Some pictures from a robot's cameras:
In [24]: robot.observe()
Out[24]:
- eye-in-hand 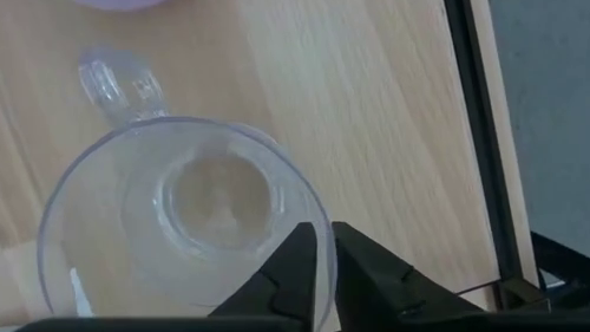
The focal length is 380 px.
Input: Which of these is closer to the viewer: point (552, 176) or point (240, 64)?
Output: point (240, 64)
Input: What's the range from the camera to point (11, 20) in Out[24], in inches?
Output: 11.3
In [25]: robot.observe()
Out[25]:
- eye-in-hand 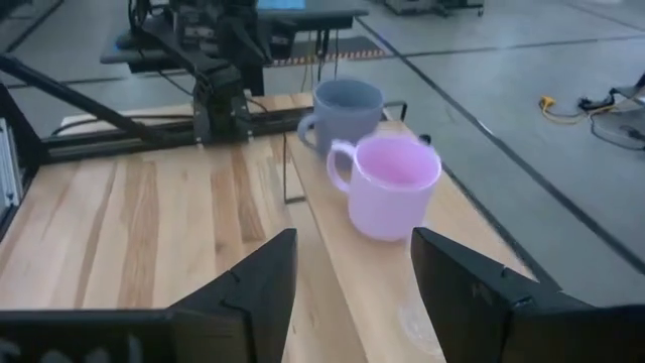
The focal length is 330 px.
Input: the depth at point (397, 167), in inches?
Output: 14.1
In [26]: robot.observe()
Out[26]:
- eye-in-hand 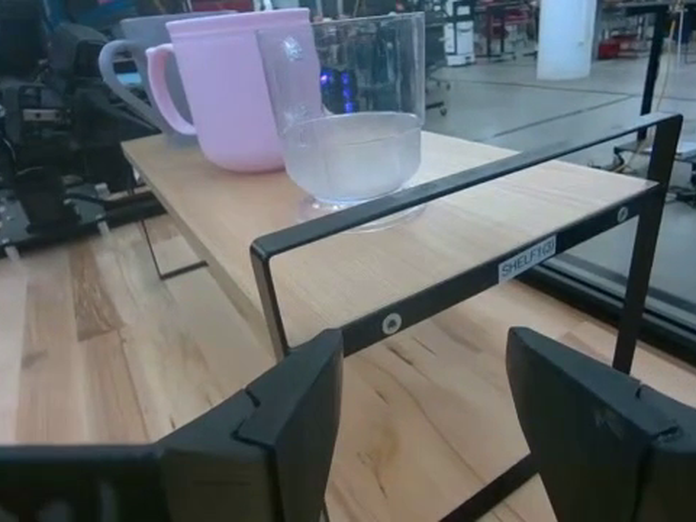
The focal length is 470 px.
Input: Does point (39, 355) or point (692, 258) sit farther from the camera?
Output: point (692, 258)
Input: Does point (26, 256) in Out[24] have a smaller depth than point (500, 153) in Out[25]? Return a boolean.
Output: true
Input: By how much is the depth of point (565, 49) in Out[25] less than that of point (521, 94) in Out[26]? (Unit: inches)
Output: 44.8
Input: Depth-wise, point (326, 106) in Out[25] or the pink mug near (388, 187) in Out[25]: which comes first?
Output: pink mug near (388, 187) in Out[25]
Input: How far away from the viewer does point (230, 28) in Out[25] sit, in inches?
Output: 17.9
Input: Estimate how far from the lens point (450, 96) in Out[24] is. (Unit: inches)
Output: 12.9
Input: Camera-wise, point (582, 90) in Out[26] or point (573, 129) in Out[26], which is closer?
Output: point (573, 129) in Out[26]
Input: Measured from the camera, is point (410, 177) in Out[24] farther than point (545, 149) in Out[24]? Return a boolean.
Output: false
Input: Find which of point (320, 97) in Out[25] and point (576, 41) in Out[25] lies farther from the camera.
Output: point (576, 41) in Out[25]
